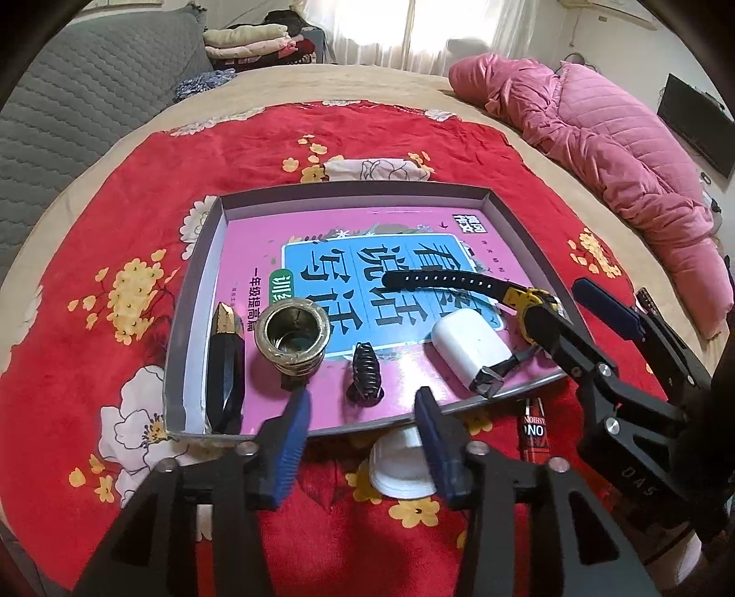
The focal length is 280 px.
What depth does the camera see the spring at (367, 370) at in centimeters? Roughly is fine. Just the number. 16
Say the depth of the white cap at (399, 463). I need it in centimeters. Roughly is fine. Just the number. 14
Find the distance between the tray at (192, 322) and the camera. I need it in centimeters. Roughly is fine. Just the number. 18
